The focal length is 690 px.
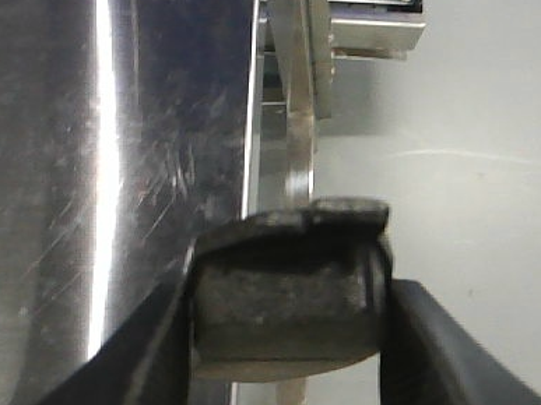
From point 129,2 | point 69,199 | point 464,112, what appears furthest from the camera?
point 464,112

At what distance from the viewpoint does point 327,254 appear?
0.116 m

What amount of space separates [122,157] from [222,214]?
2.15 inches

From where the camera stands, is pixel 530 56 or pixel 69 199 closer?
pixel 69 199

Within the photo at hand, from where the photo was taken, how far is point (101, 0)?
34.2cm

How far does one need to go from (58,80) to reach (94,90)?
0.062 feet

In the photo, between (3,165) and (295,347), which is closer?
(295,347)

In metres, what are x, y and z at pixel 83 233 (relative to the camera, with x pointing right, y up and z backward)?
(-0.082, -0.014, -0.306)

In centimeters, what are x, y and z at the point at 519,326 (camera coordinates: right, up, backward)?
(38.7, -19.2, -108.4)

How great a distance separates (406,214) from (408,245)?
5.2 cm

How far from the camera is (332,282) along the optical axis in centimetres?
11.6

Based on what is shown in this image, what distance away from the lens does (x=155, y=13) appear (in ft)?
1.108

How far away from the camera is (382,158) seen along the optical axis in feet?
3.880

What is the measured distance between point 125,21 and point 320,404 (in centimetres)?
82.0

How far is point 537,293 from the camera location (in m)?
1.095

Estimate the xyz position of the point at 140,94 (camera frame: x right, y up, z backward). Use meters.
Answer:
(-0.062, 0.051, -0.325)

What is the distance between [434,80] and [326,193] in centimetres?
28.6

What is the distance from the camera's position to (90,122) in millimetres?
322

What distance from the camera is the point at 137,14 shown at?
0.338 meters

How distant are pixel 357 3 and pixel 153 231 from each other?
0.766 meters

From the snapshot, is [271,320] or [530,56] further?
[530,56]

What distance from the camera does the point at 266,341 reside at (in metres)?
0.119

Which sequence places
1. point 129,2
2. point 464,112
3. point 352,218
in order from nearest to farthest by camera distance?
point 352,218
point 129,2
point 464,112
